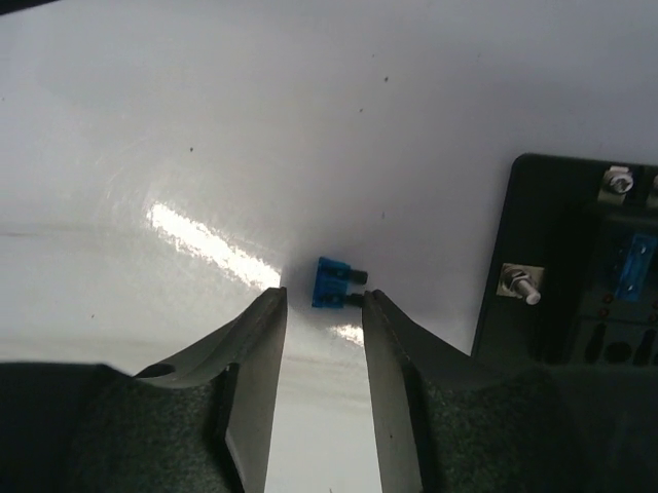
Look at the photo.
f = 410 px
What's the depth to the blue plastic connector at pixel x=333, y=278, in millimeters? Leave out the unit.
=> 152
